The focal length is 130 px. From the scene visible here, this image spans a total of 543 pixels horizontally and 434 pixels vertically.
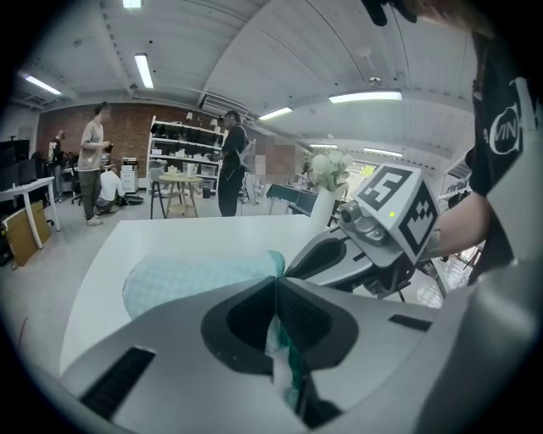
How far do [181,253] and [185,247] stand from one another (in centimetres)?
2.3

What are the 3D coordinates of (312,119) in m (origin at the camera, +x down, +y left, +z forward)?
(-2.984, -1.185, 3.323)

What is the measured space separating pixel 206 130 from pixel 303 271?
4143mm

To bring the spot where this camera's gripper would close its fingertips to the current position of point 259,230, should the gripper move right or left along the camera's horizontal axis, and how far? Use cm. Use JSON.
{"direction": "left", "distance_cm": 5.8}

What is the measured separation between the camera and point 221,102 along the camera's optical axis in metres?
2.639

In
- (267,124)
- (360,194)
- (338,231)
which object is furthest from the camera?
(267,124)

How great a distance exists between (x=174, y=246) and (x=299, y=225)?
1.496 feet

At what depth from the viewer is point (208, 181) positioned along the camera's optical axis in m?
3.500

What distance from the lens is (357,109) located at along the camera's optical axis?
82.41 inches

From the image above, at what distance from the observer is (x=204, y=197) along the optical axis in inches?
128.52

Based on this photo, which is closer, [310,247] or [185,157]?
[310,247]

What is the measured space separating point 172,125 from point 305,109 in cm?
348.9

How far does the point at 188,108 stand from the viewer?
2671mm

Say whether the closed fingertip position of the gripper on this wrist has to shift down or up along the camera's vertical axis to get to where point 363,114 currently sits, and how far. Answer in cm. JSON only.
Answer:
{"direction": "up", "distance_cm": 246.0}

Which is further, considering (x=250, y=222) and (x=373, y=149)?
(x=373, y=149)

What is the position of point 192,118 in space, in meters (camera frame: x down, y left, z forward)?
(-2.677, 2.226, 2.626)

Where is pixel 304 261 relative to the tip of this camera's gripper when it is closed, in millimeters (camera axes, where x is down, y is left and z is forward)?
(7, -32, 55)

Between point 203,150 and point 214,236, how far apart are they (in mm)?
3812

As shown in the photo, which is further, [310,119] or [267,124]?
[267,124]

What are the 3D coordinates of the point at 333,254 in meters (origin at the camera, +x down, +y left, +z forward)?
(0.054, -0.082, 0.166)

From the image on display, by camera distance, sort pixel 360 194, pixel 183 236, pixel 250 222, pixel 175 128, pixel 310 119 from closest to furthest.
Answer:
pixel 360 194 < pixel 183 236 < pixel 250 222 < pixel 175 128 < pixel 310 119

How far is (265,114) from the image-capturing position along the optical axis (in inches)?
114.32

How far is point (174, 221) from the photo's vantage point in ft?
1.126

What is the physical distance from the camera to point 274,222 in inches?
20.43

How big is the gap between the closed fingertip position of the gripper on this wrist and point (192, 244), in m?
0.260

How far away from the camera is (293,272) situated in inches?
6.38

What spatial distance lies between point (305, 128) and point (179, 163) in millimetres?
4270
